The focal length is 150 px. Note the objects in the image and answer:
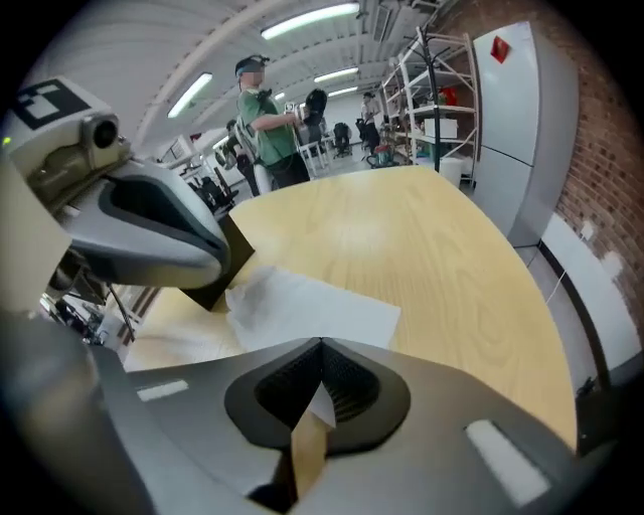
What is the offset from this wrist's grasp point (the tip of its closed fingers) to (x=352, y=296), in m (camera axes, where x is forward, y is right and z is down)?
(0.026, 0.034, -0.021)

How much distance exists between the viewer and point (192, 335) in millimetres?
148

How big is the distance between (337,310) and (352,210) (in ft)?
0.543

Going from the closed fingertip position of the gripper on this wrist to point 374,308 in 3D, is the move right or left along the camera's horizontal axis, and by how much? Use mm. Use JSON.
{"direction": "right", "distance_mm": 50}

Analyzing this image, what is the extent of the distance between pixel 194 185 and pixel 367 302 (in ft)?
13.939

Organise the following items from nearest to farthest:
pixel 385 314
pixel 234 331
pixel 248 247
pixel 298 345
pixel 298 345
pixel 385 314
pixel 234 331
pixel 248 247

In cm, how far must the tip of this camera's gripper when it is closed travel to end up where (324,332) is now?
2.4

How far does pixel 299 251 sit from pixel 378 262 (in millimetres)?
100

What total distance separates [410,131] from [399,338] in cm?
354.4

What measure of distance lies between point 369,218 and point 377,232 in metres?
0.035

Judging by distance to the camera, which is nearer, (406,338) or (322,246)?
(406,338)

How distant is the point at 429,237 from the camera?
0.499ft

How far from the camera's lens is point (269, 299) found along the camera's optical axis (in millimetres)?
155

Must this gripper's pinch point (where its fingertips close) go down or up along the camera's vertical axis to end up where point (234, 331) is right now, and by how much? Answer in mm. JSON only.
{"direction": "down", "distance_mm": 21}

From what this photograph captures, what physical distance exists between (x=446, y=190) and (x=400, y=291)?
0.229 metres

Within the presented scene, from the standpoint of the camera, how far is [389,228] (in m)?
0.180

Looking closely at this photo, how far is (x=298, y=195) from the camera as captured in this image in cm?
35.4

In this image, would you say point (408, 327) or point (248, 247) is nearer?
point (408, 327)

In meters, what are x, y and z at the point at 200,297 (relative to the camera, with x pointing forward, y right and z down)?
(0.158, -0.153, 0.046)

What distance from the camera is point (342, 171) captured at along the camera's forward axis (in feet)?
9.946

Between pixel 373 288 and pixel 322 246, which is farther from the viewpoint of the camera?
pixel 322 246

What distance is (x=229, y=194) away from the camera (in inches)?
129.54

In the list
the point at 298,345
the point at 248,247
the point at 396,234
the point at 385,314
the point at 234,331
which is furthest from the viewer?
the point at 248,247

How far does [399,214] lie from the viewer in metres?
0.194

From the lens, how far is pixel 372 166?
2.653m

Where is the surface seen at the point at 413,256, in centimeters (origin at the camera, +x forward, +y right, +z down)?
(14.2, 9.2, -0.4)

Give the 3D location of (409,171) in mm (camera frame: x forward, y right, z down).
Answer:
(293, 198, -206)
